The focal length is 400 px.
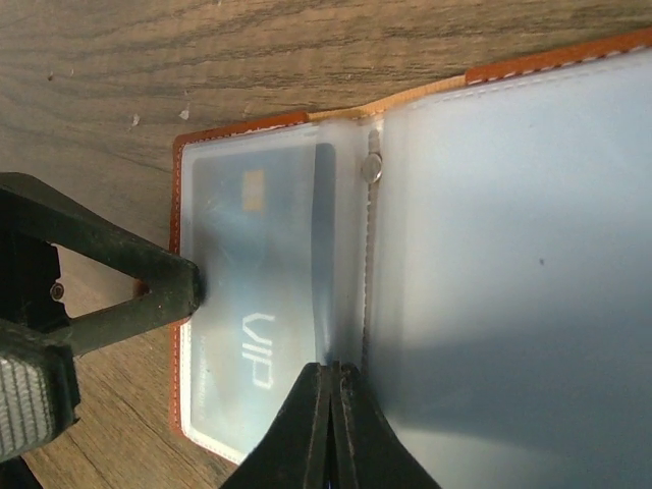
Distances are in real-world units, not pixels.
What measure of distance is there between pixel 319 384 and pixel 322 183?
0.149 ft

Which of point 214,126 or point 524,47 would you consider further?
point 214,126

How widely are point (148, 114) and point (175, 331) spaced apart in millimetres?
85

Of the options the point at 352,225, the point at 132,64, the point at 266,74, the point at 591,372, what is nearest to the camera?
the point at 591,372

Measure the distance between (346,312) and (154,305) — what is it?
0.061 m

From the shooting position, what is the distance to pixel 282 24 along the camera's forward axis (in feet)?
0.378

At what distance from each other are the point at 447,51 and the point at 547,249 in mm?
48

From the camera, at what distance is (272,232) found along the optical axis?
105 millimetres

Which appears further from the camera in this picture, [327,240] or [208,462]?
[208,462]

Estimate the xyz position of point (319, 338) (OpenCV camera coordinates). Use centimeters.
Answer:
(-0.1, 2.3, 9.6)

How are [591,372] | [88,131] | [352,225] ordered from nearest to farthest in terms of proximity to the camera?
[591,372]
[352,225]
[88,131]

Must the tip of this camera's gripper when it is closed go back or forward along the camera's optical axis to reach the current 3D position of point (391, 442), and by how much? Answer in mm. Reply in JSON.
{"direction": "back", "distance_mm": 36}

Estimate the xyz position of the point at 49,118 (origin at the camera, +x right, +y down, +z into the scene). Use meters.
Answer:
(-0.147, -0.067, 0.210)

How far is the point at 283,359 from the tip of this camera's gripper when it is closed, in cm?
1.6

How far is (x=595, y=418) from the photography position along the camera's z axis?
0.069 metres

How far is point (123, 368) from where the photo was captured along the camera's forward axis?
0.540 feet

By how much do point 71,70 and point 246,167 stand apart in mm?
148

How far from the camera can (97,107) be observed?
17.9cm

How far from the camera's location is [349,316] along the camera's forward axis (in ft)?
0.311

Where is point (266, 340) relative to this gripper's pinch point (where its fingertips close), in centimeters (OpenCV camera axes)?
(-1.7, -0.8, 1.3)

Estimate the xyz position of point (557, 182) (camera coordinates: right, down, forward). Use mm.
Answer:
(42, -11, 71)

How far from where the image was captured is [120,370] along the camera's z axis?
166 millimetres

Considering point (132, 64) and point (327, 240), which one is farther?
point (132, 64)

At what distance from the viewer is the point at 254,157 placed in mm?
110

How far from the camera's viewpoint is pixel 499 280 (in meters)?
0.077

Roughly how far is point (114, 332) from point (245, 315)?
44 millimetres

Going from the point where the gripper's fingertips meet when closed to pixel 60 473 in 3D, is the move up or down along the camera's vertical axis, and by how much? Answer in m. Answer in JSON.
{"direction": "down", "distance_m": 0.081}
